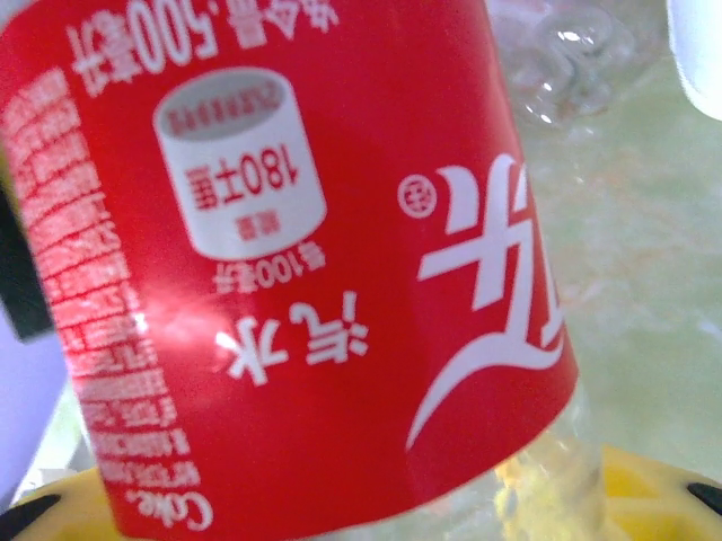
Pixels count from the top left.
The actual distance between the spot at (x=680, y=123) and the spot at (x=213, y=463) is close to 260 mm.
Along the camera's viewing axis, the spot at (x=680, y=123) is 218 mm out.
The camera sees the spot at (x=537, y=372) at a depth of 67 mm.
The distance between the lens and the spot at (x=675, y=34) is 205 mm.
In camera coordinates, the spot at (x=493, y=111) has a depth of 69 mm.
